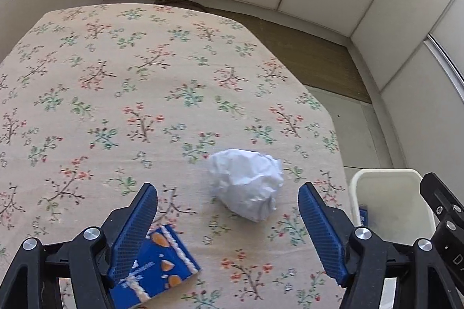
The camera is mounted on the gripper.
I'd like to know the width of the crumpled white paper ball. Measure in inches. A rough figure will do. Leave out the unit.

3

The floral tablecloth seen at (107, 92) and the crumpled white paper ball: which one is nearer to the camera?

crumpled white paper ball

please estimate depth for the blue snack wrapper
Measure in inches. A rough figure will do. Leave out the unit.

7

